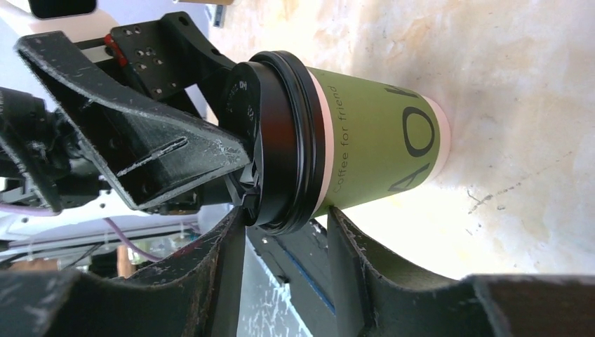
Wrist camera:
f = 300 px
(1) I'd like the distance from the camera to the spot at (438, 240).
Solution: 0.191 metres
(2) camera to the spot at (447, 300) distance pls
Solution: 0.039 metres
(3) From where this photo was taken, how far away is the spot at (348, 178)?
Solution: 0.132 metres
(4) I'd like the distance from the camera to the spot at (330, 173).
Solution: 0.124 metres
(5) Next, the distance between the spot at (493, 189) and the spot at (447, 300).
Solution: 0.147 metres
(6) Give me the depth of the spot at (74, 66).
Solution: 0.144 metres
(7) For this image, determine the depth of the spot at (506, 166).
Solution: 0.153 metres
